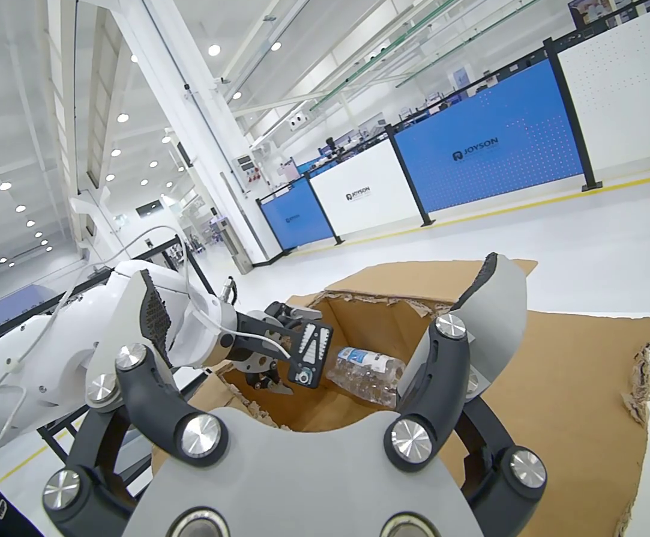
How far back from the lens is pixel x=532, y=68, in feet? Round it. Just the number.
7
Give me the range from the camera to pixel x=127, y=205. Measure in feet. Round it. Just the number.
18
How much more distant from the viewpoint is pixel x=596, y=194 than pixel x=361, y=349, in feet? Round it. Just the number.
5
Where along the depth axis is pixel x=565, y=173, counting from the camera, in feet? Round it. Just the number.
8
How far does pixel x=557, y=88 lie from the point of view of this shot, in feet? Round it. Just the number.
7
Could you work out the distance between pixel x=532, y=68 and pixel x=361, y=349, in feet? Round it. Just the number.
9
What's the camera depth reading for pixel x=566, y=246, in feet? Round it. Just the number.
6
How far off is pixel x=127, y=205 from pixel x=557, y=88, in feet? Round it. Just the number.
21
